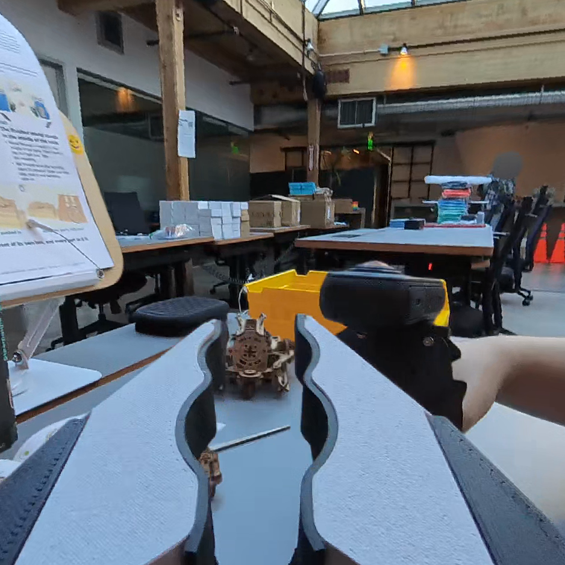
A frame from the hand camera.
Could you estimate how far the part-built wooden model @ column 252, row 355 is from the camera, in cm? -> That's 57.5 centimeters.
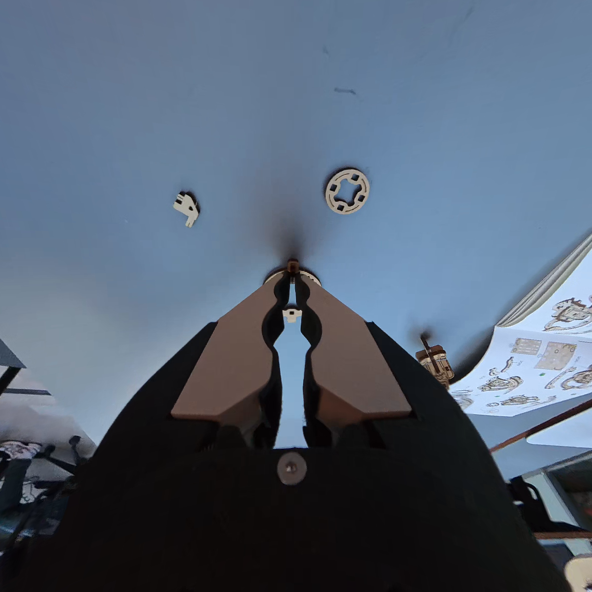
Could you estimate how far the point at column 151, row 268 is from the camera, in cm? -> That's 15.4 centimeters.
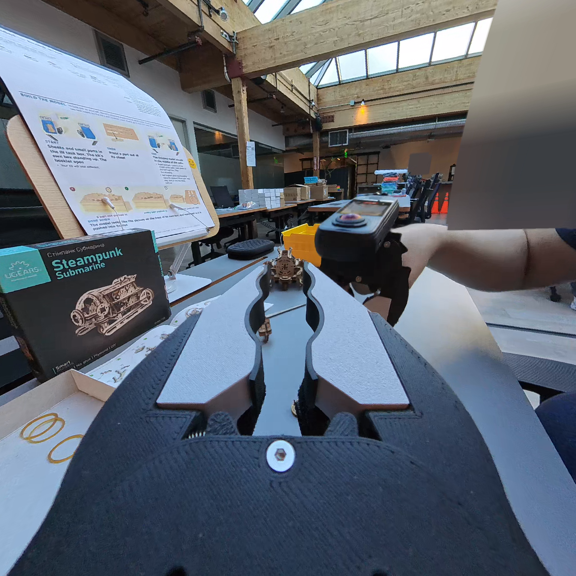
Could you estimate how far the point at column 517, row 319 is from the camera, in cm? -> That's 184.1 centimeters.
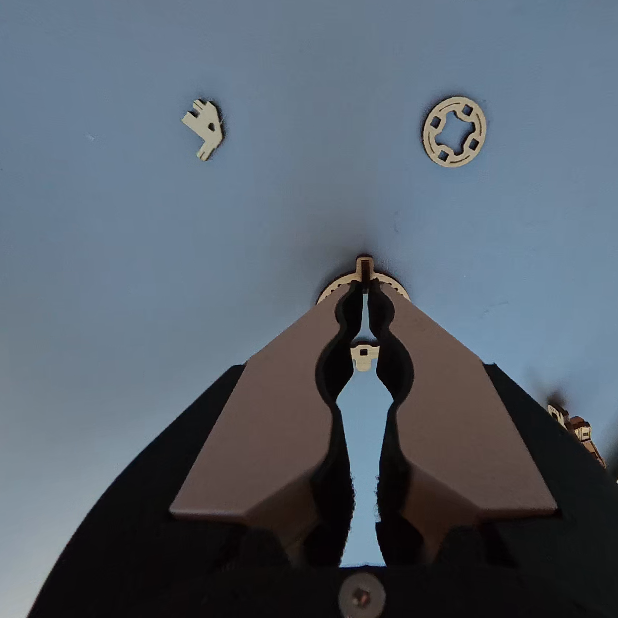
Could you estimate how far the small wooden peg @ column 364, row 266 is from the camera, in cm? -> That's 15.2 centimeters.
